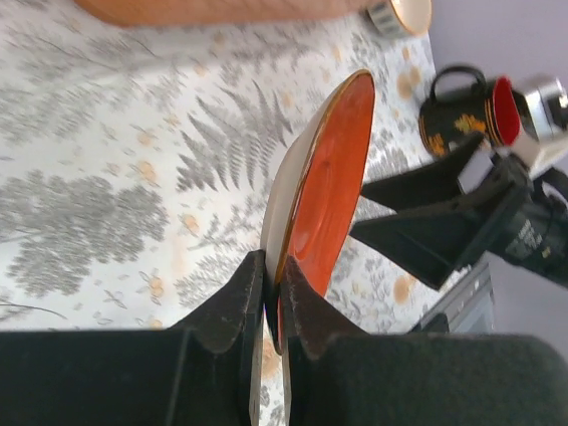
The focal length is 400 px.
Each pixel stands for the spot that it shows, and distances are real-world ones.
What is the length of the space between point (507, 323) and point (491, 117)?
0.453m

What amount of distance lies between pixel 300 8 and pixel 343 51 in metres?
0.149

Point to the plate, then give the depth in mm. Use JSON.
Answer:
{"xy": [328, 186], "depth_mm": 177}

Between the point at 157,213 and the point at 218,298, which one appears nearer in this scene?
the point at 218,298

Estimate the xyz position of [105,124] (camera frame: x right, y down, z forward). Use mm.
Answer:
(-139, -69, 302)

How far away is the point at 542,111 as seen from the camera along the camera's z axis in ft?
0.918

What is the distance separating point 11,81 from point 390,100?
1.528 feet

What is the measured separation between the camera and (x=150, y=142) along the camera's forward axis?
32.6cm

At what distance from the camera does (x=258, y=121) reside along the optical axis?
1.326 ft

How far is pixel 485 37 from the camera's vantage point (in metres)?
0.641

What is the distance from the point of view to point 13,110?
26.1 centimetres

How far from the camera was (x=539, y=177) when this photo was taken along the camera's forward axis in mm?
302

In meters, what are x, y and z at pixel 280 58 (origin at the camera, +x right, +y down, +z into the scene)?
(-0.004, -0.168, 0.428)

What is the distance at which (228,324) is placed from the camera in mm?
82

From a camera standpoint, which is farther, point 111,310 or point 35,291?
point 111,310

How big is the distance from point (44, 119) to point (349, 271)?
363 mm

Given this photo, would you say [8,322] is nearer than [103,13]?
Yes

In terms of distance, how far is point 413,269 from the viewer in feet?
0.997
